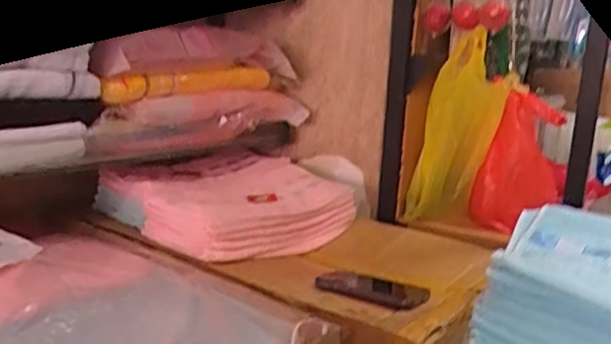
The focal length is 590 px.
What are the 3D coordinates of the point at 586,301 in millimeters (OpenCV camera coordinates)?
(231, 107, 481)

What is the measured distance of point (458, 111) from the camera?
1.10 m

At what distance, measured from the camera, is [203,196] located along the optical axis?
3.547ft

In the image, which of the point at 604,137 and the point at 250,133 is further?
the point at 604,137

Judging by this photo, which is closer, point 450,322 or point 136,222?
point 450,322

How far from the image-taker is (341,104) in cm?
115.8

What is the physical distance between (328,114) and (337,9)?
8.28 inches

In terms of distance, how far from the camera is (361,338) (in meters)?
0.68

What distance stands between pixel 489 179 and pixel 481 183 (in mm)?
17

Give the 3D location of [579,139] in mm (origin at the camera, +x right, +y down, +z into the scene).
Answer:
(446, -52, 951)

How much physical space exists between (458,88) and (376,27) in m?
0.20

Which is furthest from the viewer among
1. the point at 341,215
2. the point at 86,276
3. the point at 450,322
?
the point at 341,215

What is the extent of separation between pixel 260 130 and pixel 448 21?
41.2 centimetres

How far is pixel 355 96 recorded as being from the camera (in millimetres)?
1159

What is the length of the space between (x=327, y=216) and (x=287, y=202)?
89 mm

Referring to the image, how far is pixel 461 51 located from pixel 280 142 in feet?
1.34

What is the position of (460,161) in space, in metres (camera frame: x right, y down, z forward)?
(0.296, -0.020, 1.119)

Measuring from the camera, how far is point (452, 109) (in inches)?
43.20

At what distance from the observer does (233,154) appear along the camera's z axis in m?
1.18

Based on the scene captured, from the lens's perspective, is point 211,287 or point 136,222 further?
point 136,222

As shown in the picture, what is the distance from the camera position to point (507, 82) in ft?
3.51

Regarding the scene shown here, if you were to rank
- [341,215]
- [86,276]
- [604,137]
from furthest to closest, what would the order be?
1. [604,137]
2. [341,215]
3. [86,276]

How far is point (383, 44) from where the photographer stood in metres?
1.11
